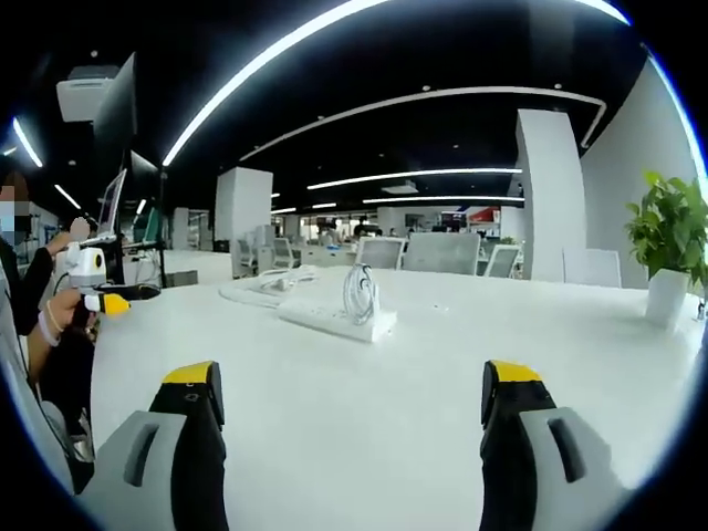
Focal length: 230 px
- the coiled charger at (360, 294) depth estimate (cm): 29.4
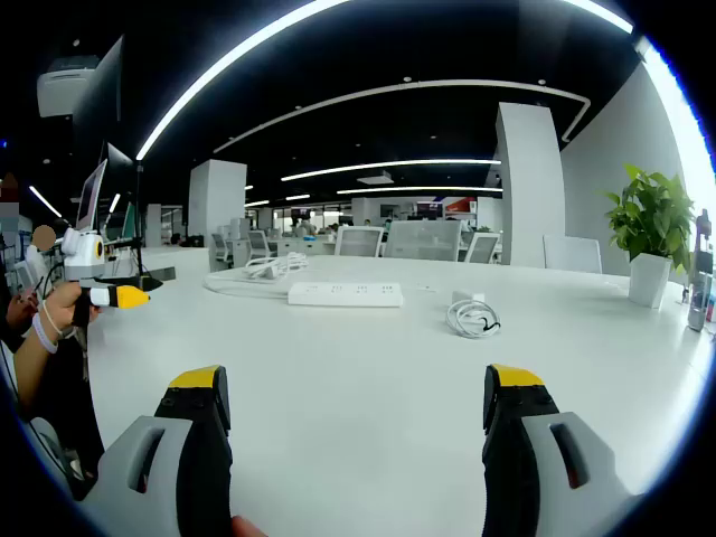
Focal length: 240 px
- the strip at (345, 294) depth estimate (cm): 40.5
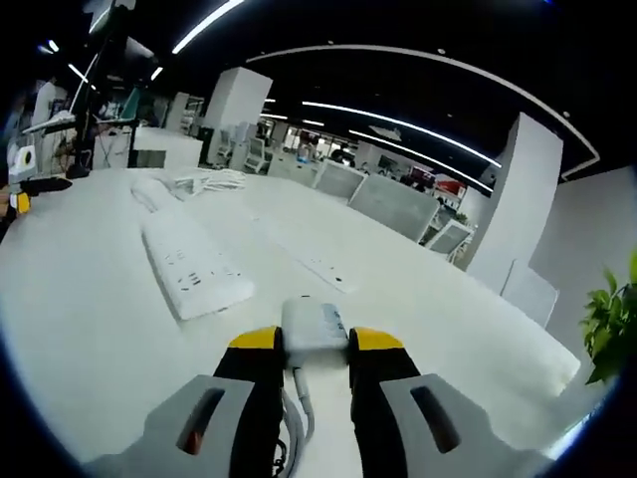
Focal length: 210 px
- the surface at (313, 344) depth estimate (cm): 9.4
